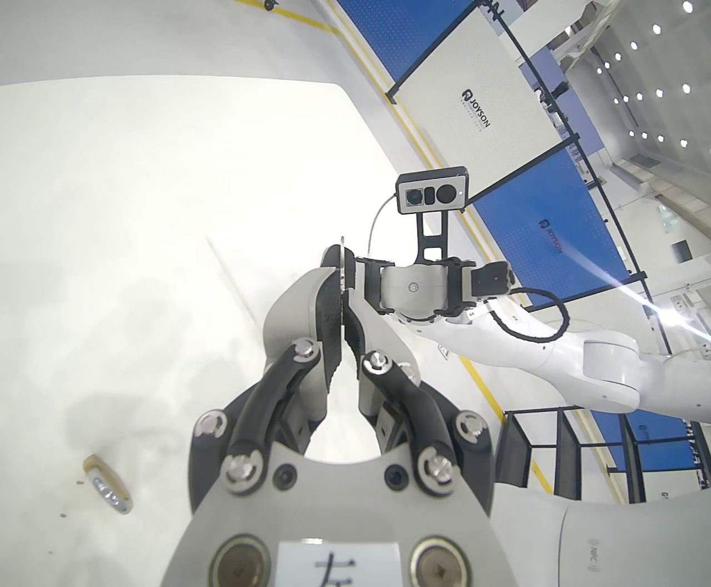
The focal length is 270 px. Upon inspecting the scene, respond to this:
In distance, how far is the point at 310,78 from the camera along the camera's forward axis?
1.883m

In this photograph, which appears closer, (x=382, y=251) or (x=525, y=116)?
(x=382, y=251)

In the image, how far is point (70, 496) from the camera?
0.172m

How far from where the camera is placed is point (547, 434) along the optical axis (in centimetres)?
259.7

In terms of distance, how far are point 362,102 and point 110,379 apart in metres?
2.775

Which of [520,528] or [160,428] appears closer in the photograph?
[160,428]

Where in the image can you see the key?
[344,253]

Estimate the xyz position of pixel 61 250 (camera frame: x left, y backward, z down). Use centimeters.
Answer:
(24.3, -21.1, -3.6)

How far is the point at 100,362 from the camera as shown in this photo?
8.23 inches

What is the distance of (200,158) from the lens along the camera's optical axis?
325mm

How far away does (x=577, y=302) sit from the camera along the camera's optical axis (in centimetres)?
284.5

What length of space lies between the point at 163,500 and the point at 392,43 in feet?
11.468

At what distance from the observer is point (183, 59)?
1195 mm

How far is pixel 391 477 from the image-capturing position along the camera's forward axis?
2.39 inches

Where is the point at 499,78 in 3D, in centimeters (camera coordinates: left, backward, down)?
(-134.7, -220.2, -188.6)

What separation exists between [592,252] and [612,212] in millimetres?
412

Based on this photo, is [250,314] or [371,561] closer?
[371,561]
